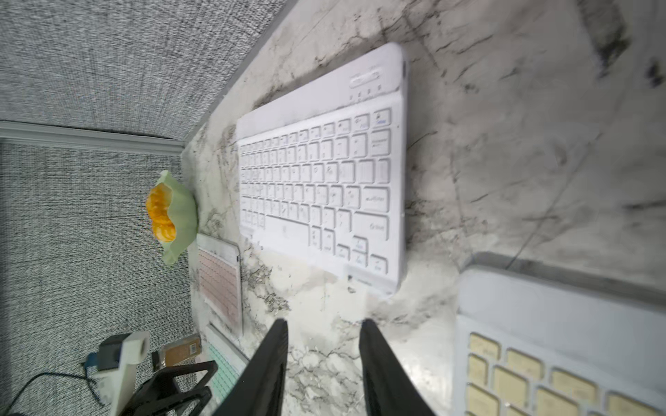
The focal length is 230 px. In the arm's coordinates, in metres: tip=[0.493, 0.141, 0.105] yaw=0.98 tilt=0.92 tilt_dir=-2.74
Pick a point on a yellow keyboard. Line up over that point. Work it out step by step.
Yellow keyboard: pixel (556, 353)
Spot straight below the gripper: (427, 282)
Gap right in the picture: about 0.062 m
Gap up in the picture: about -0.016 m
Picture right, in the arm's axes = (cos(yaw), sin(yaw)) = (cos(0.98), sin(0.98)) = (0.557, 0.830)
Picture up, in the arm's axes = (-sin(yaw), cos(yaw)) = (-0.830, 0.557)
Move = gap right * picture right + gap up * picture up = 0.062 * (0.557, 0.830) + (-0.016) * (-0.830, 0.557) = (0.048, 0.043) m
Target = tip + move = (0.493, 0.141) + (0.048, 0.043) = (0.541, 0.184) m
Distance to move = sqrt(0.048^2 + 0.043^2) = 0.064 m
Lined up before moving (within 0.02 m)? 0.064 >= 0.02, so no
